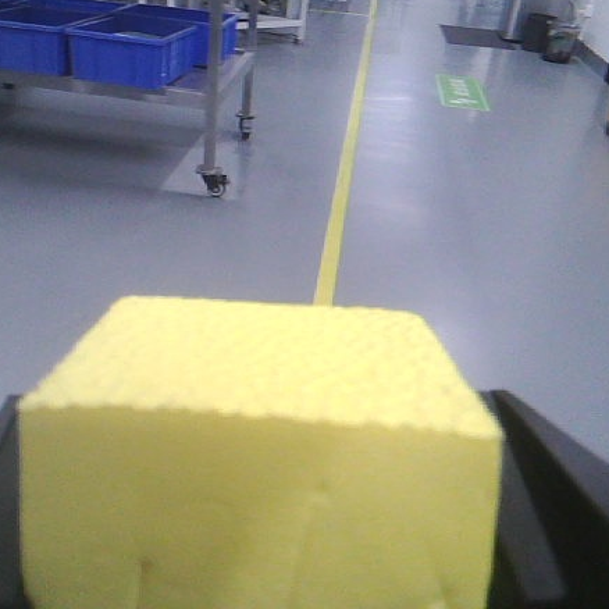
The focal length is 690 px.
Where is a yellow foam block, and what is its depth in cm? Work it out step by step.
Pixel: (257, 458)
Opposite edges: (21, 452), (501, 452)
Size in pixels = 501 - 21 = 480 px
Real size ≈ 5.1 cm
Depth = focal length · real size / size in pixels = 690 · 5.1 / 480 = 7.3 cm
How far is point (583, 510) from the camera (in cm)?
8.1
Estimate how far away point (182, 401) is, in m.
0.073
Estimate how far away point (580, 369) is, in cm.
183.8
